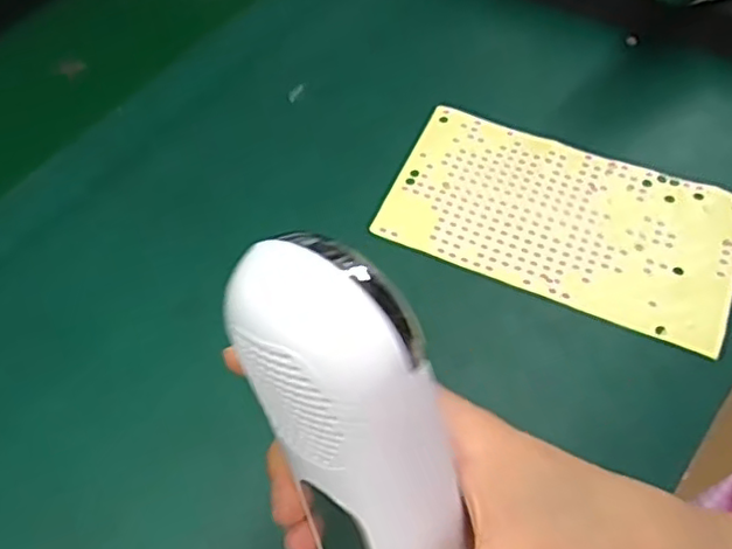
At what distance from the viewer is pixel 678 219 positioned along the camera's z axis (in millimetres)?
444

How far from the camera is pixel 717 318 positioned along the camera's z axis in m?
0.411

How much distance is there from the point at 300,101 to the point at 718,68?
27.0cm

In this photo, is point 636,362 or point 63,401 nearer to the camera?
point 63,401

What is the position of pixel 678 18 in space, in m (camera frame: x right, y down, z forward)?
(0.201, -0.168, 0.528)

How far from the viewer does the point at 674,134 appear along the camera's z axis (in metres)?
0.503

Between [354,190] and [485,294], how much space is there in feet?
0.330

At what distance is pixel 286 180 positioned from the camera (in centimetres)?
44.1

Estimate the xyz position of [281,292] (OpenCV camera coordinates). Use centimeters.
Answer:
(-1.9, 0.4, 16.0)

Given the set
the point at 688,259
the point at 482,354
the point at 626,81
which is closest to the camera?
the point at 482,354

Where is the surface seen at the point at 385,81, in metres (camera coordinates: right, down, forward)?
(0.011, -0.131, 0.508)

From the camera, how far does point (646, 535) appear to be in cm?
19.9

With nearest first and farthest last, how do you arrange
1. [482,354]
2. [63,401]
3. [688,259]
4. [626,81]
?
[63,401]
[482,354]
[688,259]
[626,81]

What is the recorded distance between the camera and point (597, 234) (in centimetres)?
43.8

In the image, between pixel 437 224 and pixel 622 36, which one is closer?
pixel 437 224

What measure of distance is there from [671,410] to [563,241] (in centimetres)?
10.7

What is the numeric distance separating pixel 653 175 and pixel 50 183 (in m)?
0.359

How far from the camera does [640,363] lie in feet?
1.290

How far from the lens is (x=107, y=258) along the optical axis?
0.391 metres

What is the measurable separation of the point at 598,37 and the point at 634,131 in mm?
78

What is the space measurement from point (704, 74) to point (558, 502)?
0.404 metres

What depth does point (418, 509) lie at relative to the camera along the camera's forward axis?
0.633ft
